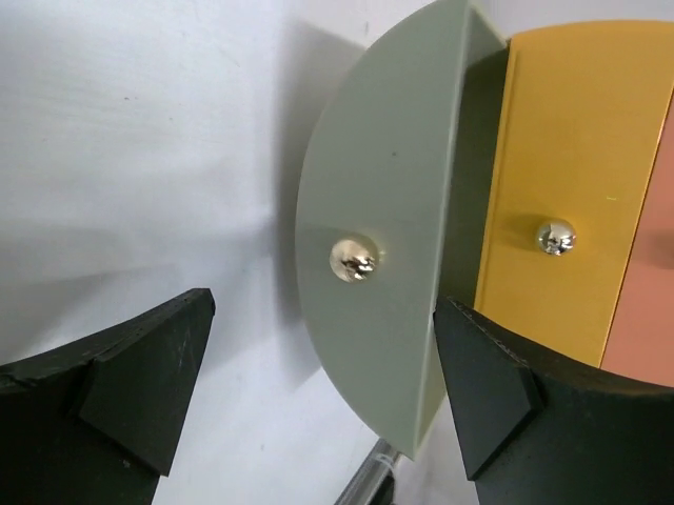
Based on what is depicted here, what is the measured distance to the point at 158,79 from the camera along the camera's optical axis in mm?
149

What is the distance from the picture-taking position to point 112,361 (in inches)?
3.38

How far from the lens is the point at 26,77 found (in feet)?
0.374

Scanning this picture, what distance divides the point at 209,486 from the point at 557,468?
7.82 inches

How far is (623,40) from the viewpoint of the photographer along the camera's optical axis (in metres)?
0.211

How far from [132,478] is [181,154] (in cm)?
11.6

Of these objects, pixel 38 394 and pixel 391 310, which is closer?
pixel 38 394

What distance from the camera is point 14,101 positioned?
112 mm

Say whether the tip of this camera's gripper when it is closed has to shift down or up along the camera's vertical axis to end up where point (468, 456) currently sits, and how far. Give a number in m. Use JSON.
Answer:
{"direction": "down", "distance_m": 0.038}

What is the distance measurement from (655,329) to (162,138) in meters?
0.284

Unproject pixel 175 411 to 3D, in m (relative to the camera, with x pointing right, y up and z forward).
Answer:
(-0.047, -0.046, 0.120)

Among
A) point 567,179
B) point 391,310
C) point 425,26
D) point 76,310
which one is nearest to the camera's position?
point 76,310

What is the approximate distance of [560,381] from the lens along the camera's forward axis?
72 mm

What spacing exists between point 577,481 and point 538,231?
205 millimetres

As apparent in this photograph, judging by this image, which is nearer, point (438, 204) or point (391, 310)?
point (438, 204)

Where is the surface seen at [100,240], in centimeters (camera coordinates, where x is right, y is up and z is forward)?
(-8.1, 0.6, 14.0)

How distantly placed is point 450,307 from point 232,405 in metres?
0.144

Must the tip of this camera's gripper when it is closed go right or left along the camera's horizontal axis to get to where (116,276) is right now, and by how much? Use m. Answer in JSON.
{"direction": "left", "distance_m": 0.073}

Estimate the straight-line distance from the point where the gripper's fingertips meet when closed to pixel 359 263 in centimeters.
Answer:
4.4

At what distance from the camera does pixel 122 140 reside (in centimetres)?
14.2

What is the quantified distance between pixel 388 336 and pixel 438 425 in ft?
1.886

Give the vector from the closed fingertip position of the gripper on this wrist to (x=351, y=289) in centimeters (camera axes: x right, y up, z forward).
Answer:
(1.3, 0.0, 5.6)

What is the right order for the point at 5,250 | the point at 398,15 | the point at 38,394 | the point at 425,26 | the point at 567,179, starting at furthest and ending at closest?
the point at 398,15 → the point at 567,179 → the point at 425,26 → the point at 5,250 → the point at 38,394

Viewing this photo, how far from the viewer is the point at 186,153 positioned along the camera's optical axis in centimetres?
16.7

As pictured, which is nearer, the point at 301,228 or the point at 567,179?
the point at 301,228

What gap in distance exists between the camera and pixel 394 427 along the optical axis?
217 mm

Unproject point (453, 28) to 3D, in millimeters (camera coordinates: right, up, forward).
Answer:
(45, 87, 157)
